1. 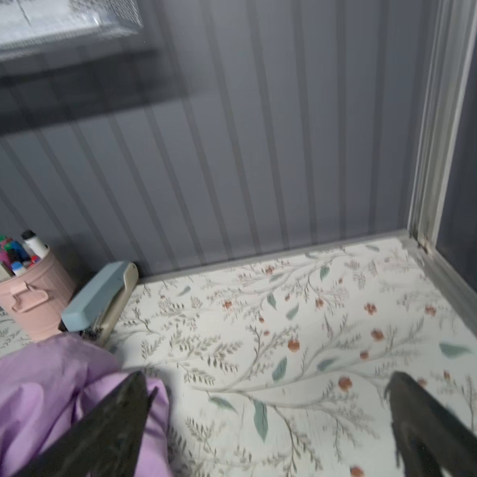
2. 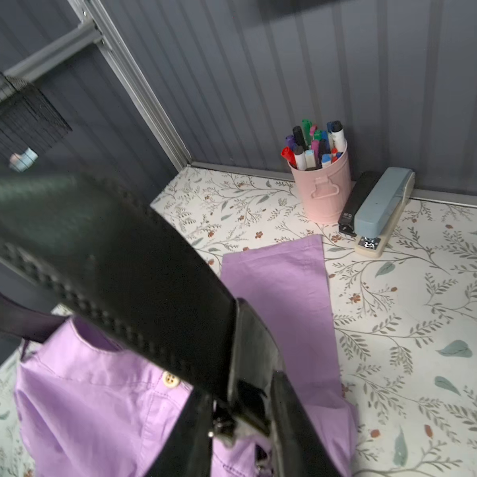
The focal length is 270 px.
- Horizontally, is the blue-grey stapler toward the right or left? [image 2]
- right
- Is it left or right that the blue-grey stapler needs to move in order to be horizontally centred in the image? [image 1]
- right
